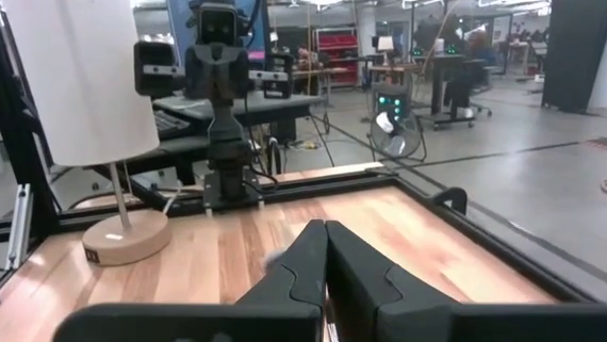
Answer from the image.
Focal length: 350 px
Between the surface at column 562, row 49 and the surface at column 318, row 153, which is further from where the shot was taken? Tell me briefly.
Farther: the surface at column 562, row 49
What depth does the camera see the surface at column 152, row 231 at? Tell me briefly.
Around 0.57 metres.
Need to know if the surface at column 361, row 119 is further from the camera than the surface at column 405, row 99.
Yes
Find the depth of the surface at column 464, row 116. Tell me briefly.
Its depth is about 4.87 metres.
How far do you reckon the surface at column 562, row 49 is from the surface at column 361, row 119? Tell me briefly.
That's roughly 2.84 metres.
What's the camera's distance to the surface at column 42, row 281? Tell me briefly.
It's about 0.50 metres away.
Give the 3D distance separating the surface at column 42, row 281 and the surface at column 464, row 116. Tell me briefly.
Just about 5.18 metres.
